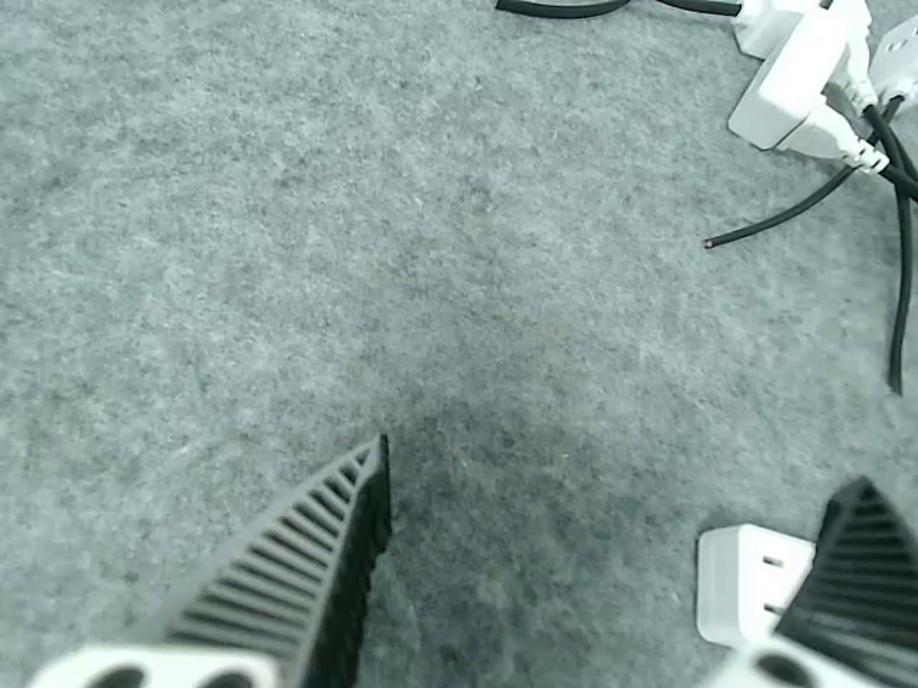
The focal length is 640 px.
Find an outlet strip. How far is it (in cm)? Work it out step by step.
Position in the image: (746, 581)
Endpoints: (727, 645), (761, 527)
Apparent size = √((761 − 727)² + (645 − 527)²) = 123 px
True size ≈ 3.2 cm
Distance = focal length × true size ÷ apparent size = 640 × 3.2 ÷ 123 = 16.7 cm
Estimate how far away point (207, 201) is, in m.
0.19
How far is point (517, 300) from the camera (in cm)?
20.2
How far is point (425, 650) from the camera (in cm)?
15.4
